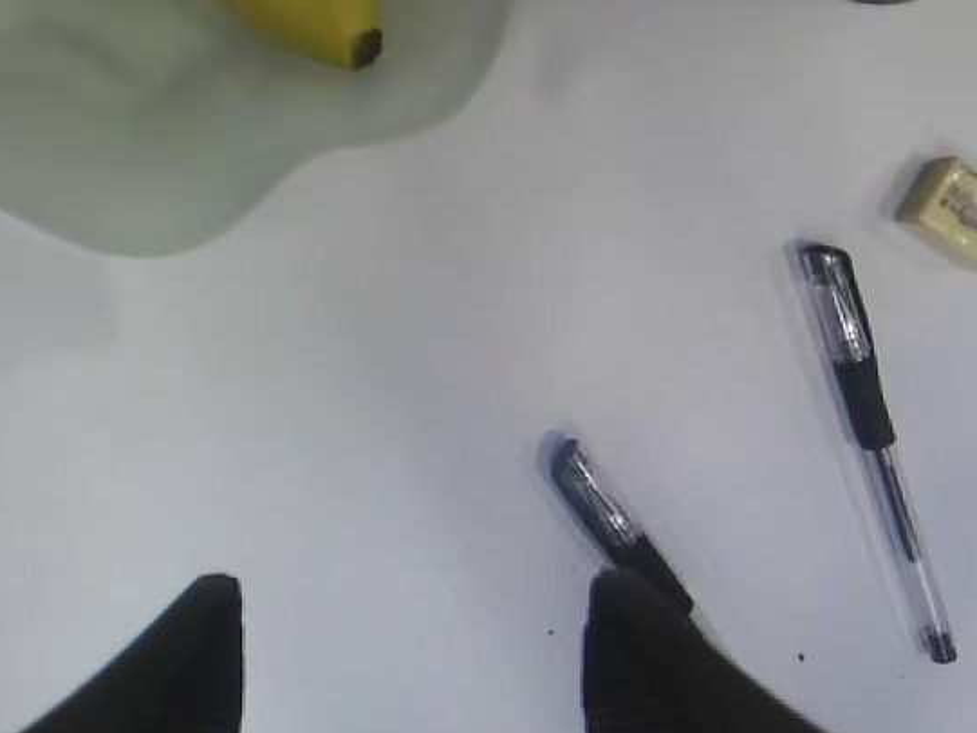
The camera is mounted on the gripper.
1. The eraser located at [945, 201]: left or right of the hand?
Right
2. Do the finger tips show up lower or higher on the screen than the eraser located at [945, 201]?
Lower
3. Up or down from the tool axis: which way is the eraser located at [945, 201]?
Up
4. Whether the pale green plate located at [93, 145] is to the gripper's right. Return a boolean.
False
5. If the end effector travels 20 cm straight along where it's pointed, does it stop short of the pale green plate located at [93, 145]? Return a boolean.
False
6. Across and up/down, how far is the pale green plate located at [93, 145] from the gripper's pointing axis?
Left 0.083 m, up 0.052 m
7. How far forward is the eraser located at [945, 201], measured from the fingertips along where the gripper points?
0.169 m
